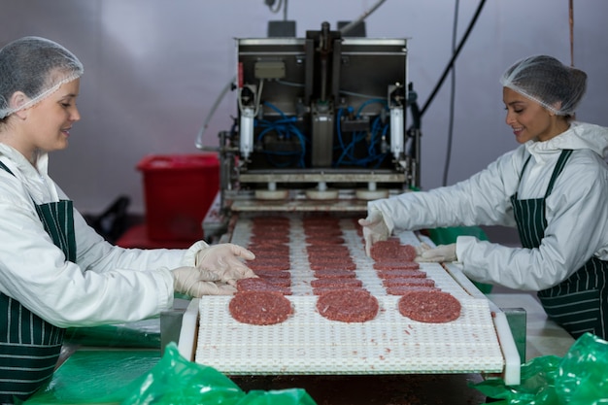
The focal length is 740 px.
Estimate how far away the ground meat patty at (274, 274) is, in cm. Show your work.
Edge pixels: (255, 273), (290, 274)
Real span ≈ 13.6 cm
Span in the image = sqrt((290 - 255)^2 + (274 - 273)^2) = 35 px
Distance = focal length * real span / span in the image = 740 * 13.6 / 35 = 287.5 cm
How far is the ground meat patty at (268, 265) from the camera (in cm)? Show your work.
Edge pixels: (247, 264), (290, 263)
Real span ≈ 17.2 cm
Span in the image = sqrt((290 - 247)^2 + (264 - 263)^2) = 43 px
Distance = focal length * real span / span in the image = 740 * 17.2 / 43 = 296.0 cm
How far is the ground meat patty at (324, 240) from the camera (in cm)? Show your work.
Edge pixels: (305, 240), (344, 240)
Real span ≈ 18.9 cm
Span in the image = 344 - 305 = 39 px
Distance = focal length * real span / span in the image = 740 * 18.9 / 39 = 358.6 cm
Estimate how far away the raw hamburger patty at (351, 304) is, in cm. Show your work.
Edge pixels: (316, 306), (379, 306)
Real span ≈ 20.1 cm
Span in the image = 379 - 316 = 63 px
Distance = focal length * real span / span in the image = 740 * 20.1 / 63 = 236.1 cm
